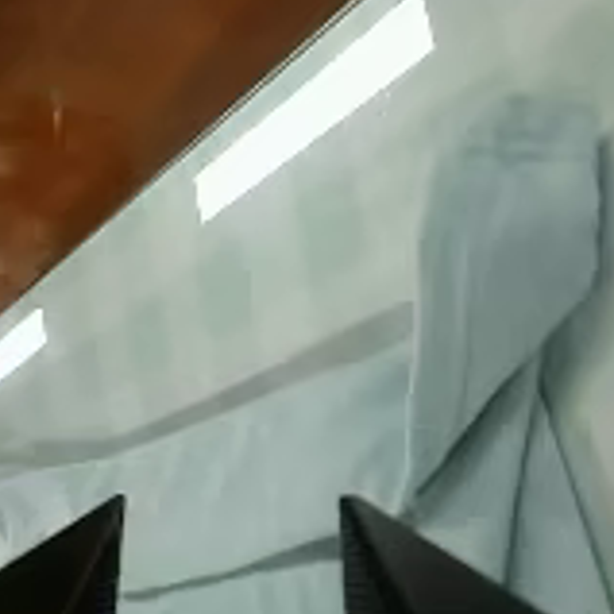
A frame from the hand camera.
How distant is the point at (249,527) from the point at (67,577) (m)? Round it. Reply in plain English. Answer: Between the point at (67,577) and the point at (249,527), the distance is 0.29 m.
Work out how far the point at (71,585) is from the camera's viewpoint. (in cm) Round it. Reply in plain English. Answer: In this image, the depth of the point at (71,585) is roughly 14 cm.
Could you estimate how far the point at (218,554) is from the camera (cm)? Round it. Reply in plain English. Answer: In this image, the depth of the point at (218,554) is roughly 44 cm.
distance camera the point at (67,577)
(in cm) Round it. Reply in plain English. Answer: In this image, the depth of the point at (67,577) is roughly 14 cm.
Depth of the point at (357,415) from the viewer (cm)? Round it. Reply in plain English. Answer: The point at (357,415) is at a depth of 36 cm.
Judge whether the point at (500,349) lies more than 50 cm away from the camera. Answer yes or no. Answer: No
